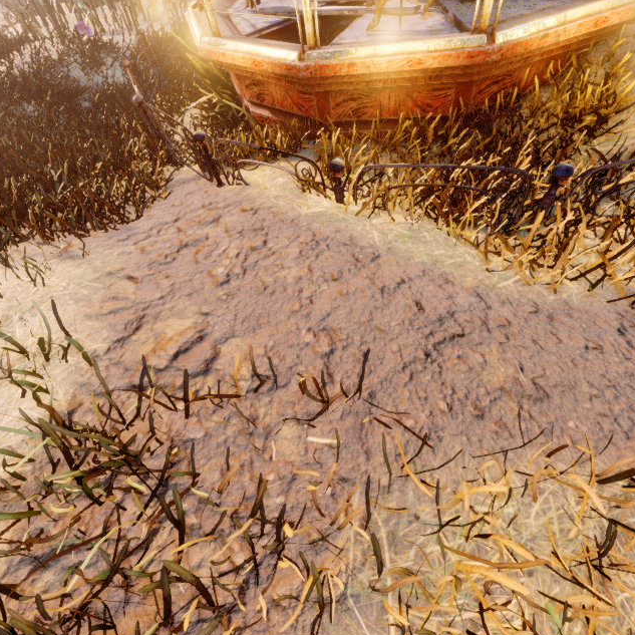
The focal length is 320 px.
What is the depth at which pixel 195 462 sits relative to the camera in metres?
1.74

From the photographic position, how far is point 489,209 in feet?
10.1

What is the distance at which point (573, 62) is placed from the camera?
13.2 ft

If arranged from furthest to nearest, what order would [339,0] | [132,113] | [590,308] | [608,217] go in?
1. [132,113]
2. [339,0]
3. [608,217]
4. [590,308]

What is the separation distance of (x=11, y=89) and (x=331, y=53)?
7.99m

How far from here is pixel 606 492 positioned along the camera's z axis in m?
1.55

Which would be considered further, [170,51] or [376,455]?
[170,51]

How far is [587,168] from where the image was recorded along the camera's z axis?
129 inches

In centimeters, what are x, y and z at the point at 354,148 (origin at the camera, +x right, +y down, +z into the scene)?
(54, -247, 472)

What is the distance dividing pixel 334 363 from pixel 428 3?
4576 mm

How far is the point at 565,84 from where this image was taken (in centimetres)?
426

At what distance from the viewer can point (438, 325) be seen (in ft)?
7.12

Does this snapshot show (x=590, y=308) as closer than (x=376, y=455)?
No

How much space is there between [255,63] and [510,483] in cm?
524

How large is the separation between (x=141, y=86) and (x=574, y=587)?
9180mm

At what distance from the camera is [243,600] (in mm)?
1361

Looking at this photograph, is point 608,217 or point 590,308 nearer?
point 590,308

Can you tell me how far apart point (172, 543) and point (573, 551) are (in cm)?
180

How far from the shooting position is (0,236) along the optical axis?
3.06m

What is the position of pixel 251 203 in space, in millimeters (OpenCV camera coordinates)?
(-774, -1335, 3751)

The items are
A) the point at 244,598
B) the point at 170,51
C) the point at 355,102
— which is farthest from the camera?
the point at 170,51

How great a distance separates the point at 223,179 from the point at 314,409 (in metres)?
4.31

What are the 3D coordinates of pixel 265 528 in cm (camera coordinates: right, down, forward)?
(-25, 101, 153)
